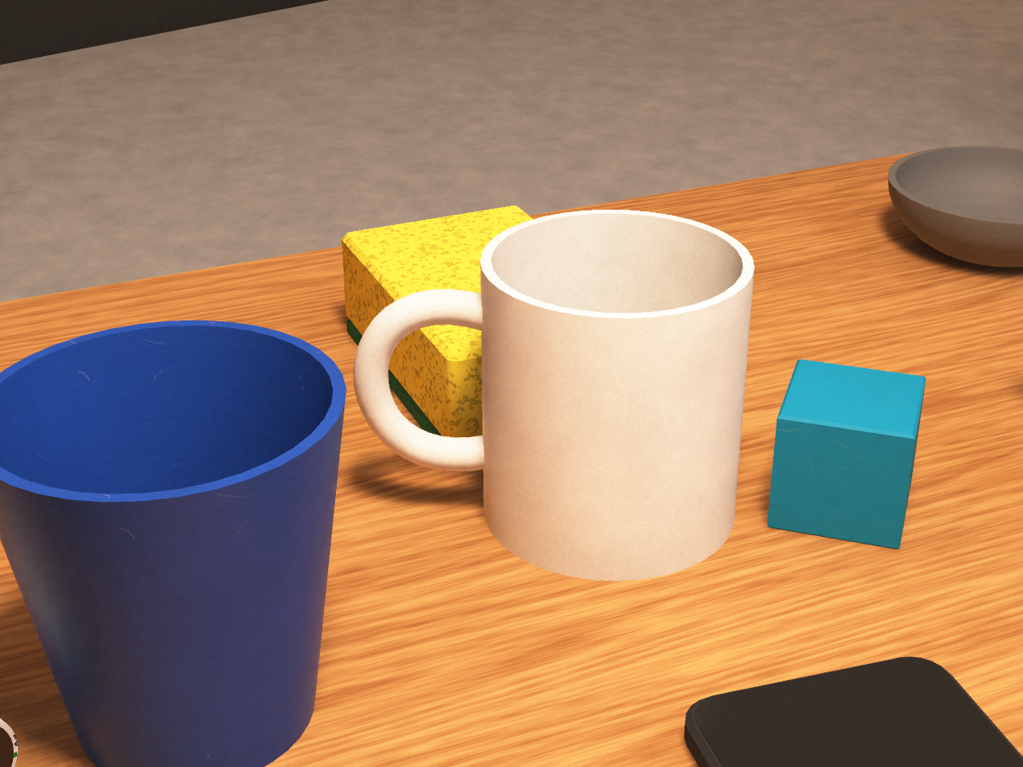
viewer distance to pixel (551, 301)	45.3 centimeters
depth at the mug located at (591, 390)	39.2 centimeters
distance from the cup located at (182, 572) to the mug located at (591, 390)	12.7 centimeters
